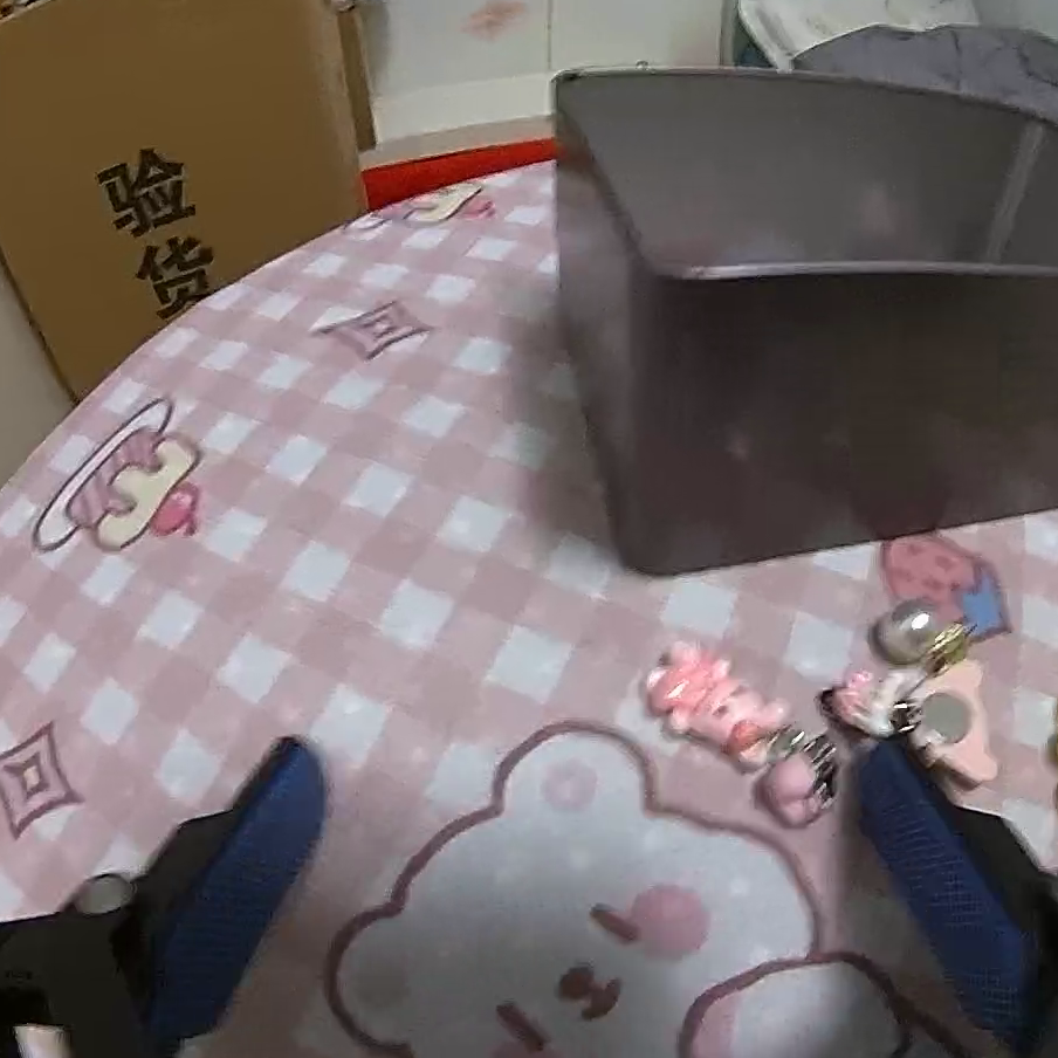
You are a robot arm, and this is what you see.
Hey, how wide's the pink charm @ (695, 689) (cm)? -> Somewhere near 1.2 cm.
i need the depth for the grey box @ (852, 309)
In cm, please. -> The depth is 9.3 cm.
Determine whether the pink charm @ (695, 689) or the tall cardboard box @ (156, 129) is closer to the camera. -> Going with the pink charm.
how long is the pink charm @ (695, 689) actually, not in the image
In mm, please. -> Somewhere around 24 mm.
